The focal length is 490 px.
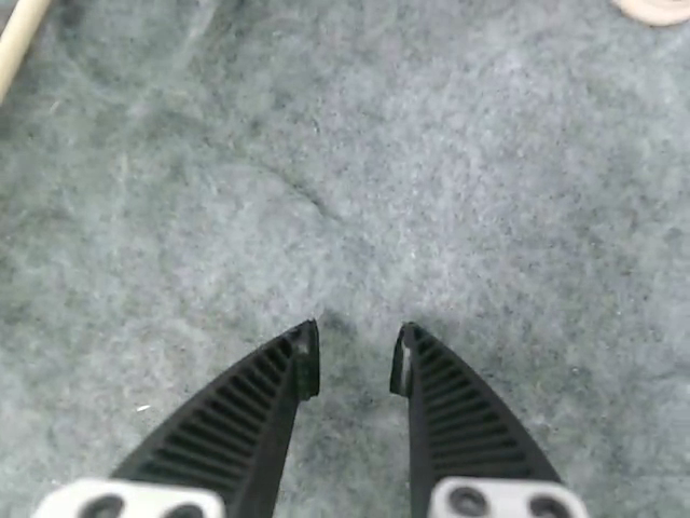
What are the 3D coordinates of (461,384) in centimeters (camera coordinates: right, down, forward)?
(2.6, 2.8, 10.4)

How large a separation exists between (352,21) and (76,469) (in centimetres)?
14.1

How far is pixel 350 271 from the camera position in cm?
13.4

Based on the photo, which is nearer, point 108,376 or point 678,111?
point 108,376

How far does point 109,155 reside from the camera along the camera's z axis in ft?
0.433

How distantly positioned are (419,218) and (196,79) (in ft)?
0.240

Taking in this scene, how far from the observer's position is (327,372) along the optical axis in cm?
13.1

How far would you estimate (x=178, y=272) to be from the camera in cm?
13.0

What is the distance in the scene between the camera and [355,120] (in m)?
0.140

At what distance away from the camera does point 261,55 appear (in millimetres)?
139

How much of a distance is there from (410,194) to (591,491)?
0.309ft

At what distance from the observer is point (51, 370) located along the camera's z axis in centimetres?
12.5

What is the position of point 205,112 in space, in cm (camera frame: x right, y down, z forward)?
(-3.7, -3.9, 13.5)

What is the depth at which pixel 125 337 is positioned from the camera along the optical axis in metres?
0.128

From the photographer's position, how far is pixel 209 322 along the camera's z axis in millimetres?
130

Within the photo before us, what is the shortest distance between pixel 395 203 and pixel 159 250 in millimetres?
66

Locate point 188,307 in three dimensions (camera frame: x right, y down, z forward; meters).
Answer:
(-0.040, 0.014, 0.130)

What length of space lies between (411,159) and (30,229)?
10.4 centimetres

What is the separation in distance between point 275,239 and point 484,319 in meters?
0.062
